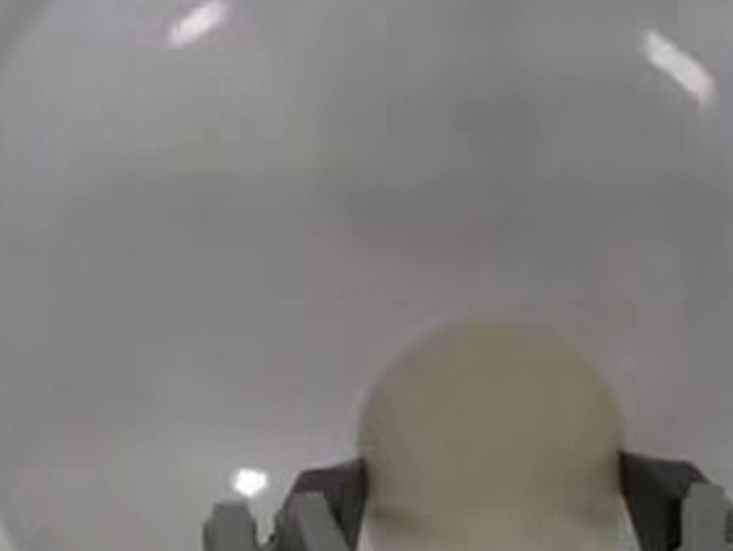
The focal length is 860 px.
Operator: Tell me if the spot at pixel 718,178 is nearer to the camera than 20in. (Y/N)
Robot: Y.
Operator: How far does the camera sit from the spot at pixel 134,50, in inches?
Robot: 12
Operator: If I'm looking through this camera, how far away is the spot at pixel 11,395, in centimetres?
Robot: 30
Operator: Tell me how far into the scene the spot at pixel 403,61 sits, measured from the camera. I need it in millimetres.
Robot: 314
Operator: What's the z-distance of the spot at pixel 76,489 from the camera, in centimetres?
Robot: 31
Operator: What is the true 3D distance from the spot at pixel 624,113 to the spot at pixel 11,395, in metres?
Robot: 0.24
